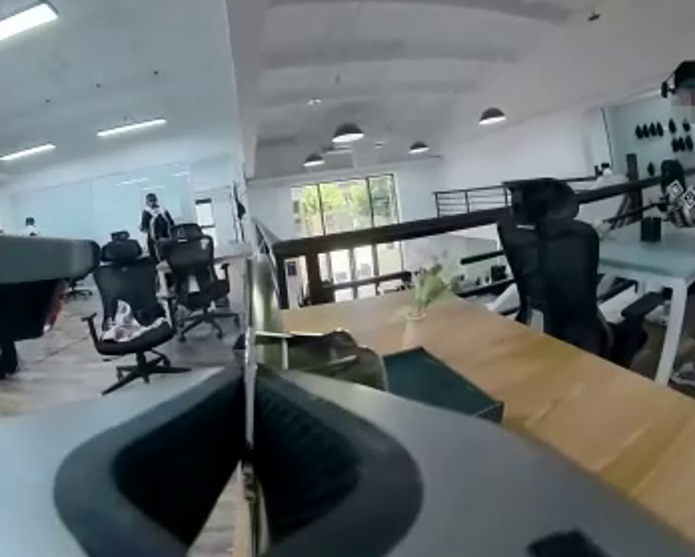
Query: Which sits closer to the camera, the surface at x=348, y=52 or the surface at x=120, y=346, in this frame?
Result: surface at x=120, y=346
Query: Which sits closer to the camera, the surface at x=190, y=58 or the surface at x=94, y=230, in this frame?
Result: surface at x=190, y=58
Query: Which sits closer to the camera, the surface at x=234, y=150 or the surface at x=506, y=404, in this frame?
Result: surface at x=506, y=404
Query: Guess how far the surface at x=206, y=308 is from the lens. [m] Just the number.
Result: 2.76
